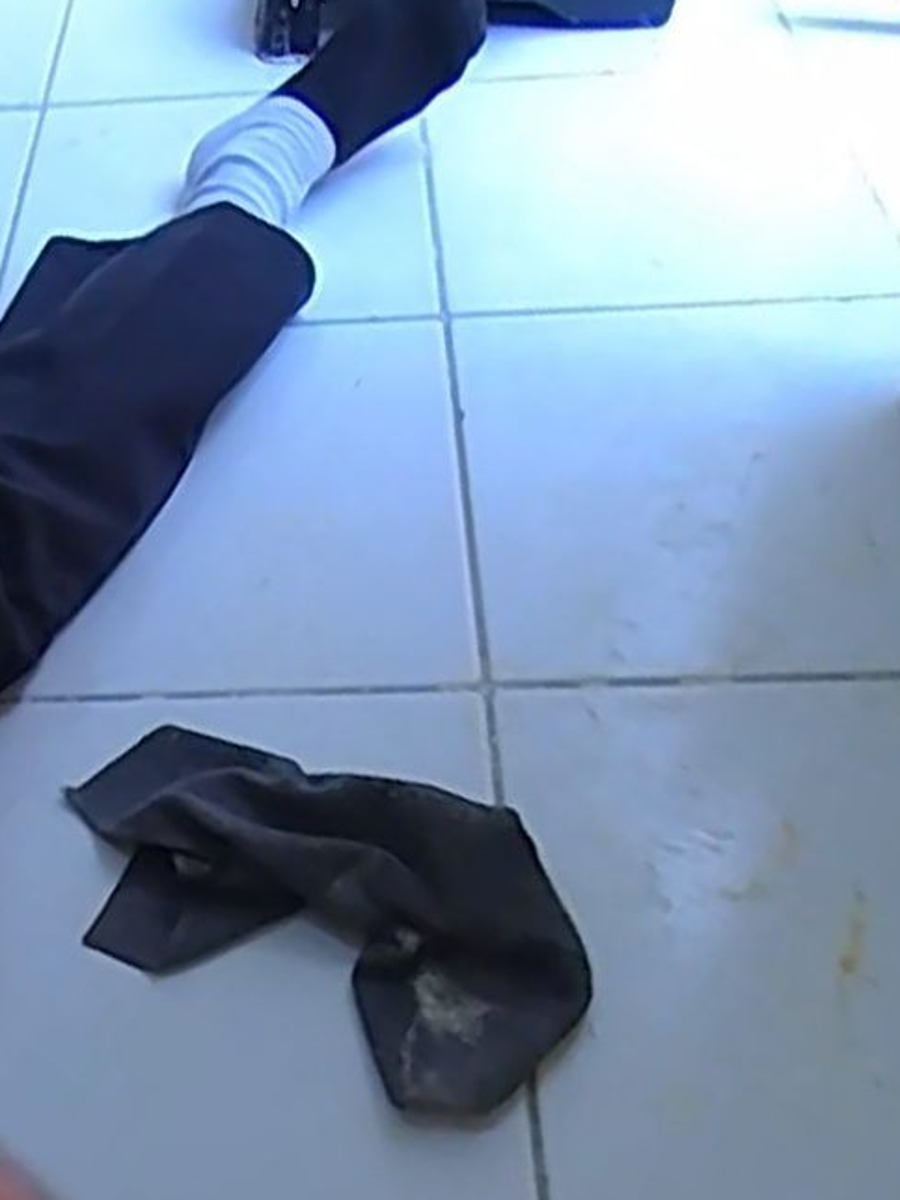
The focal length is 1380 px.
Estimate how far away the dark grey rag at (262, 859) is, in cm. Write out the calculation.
Edge pixels: (93, 774), (576, 1027)
True size ≈ 23.4 cm
Size in the image = √((576 - 93)² + (1027 - 774)²) = 545 px
Distance = focal length × true size / size in the image = 1380 × 23.4 / 545 = 59.3 cm
